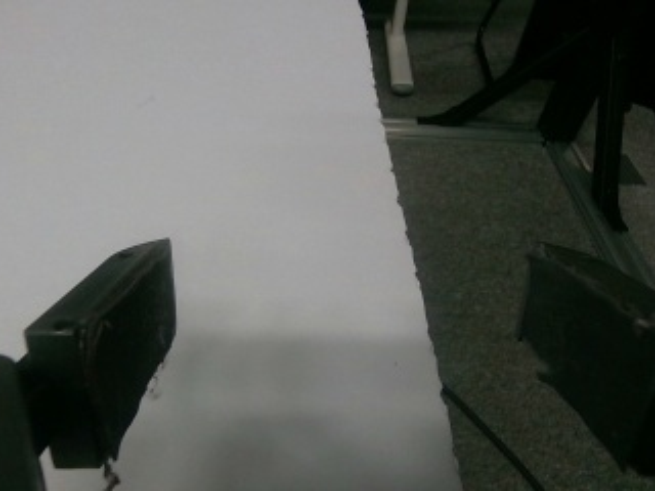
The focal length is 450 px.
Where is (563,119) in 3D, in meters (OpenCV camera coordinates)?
(0.693, -0.370, 1.344)

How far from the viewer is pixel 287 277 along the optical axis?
0.149 metres

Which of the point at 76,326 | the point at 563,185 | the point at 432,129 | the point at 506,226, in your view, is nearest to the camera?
the point at 76,326

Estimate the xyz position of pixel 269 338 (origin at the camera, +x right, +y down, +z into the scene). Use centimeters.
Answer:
(-1.8, 2.8, 13.3)

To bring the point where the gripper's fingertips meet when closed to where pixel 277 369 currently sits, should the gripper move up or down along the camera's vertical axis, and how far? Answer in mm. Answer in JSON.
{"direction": "down", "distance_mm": 29}

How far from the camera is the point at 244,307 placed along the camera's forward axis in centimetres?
14.0

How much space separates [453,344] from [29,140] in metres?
0.858

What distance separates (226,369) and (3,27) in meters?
0.277

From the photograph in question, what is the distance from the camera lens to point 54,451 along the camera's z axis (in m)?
0.065

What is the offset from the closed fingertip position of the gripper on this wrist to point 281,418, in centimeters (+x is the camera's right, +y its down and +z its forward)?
(-1.5, 4.0, 0.5)

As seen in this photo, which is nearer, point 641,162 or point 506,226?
point 506,226

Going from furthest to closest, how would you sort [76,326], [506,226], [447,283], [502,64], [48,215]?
[502,64] > [506,226] > [447,283] > [48,215] > [76,326]

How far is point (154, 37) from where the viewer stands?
26.0 centimetres

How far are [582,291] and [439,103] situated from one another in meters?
1.597

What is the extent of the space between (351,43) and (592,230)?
108.7cm

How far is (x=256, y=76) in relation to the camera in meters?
0.235

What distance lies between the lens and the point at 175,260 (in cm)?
15.0

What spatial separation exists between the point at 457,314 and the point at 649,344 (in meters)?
0.937

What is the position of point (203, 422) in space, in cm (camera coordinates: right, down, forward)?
(-3.3, 4.7, 11.5)

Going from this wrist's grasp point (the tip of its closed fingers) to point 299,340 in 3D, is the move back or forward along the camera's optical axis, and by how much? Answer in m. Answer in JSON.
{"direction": "forward", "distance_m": 0.021}

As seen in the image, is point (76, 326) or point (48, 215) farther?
point (48, 215)

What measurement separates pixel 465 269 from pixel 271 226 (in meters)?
0.946

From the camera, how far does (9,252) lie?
14.8 cm

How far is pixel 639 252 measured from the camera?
1.094 m

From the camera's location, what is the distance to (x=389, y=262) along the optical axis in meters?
0.156

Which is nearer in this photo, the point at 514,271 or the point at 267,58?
the point at 267,58

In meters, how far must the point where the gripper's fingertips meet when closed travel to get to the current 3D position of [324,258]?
0.043
